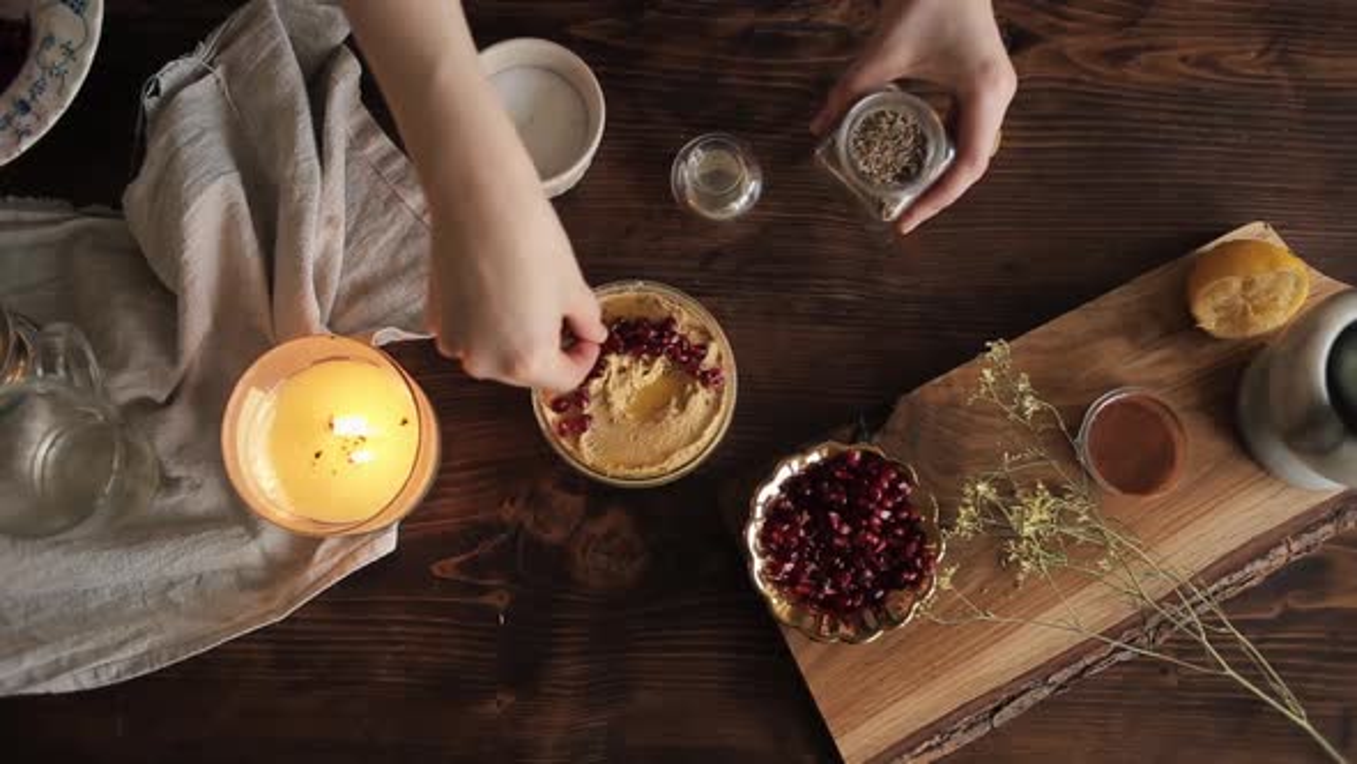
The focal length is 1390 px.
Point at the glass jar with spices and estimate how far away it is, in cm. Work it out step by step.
Pixel: (886, 150)
Edge pixels: (838, 180), (941, 120)
Apparent size = sqrt((941 - 838)^2 + (180 - 120)^2) = 119 px
True size: about 6.4 cm
Distance = focal length * true size / apparent size = 1390 * 6.4 / 119 = 74.8 cm
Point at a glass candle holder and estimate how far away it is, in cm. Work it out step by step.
Pixel: (330, 438)
Edge pixels: (226, 413), (438, 463)
Apparent size = sqrt((438 - 226)^2 + (463 - 413)^2) = 218 px
True size: about 10.9 cm
Distance = focal length * true size / apparent size = 1390 * 10.9 / 218 = 69.5 cm
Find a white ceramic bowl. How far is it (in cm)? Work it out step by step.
Pixel: (548, 107)
Edge pixels: (518, 40), (580, 178)
Apparent size = sqrt((580 - 518)^2 + (178 - 40)^2) = 151 px
True size: about 8.1 cm
Distance = focal length * true size / apparent size = 1390 * 8.1 / 151 = 74.6 cm
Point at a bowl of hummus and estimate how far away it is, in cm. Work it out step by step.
Pixel: (645, 390)
Edge pixels: (596, 479), (695, 300)
Apparent size = sqrt((695 - 596)^2 + (479 - 300)^2) = 205 px
True size: about 10.6 cm
Distance = focal length * true size / apparent size = 1390 * 10.6 / 205 = 71.9 cm
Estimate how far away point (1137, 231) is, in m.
0.765
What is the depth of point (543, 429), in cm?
71.8
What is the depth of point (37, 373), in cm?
68.9
